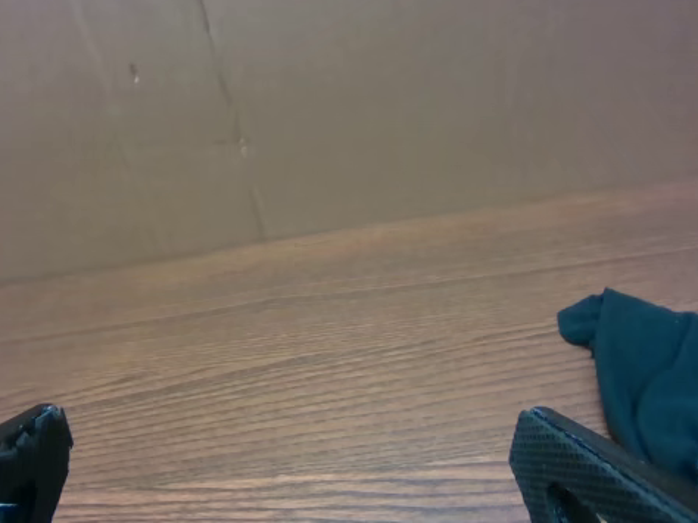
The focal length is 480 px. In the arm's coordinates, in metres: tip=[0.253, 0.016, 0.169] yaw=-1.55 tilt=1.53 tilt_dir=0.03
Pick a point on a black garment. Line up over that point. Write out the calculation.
Black garment: pixel (663, 385)
Spot straight below the gripper: below the image
Offset right in the image ≈ 0.183 m
Offset up in the image ≈ 0.138 m
Image right, in the arm's axes = (cos(yaw), sin(yaw)) = (cos(-1.55), sin(-1.55)) = (0.021, -1.000)
Image up, in the arm's axes = (-sin(yaw), cos(yaw)) = (1.000, 0.021)
Move = offset right × image right + offset up × image up = 0.183 × (0.021, -1.000) + 0.138 × (1.000, 0.021) = (0.142, -0.180) m
Target = tip + move = (0.253, 0.016) + (0.142, -0.180) = (0.395, -0.164) m
Distance to move = √(0.142² + (-0.180)²) = 0.229 m
Lined up already (within 0.02 m)? 0.229 ≥ 0.02, so no
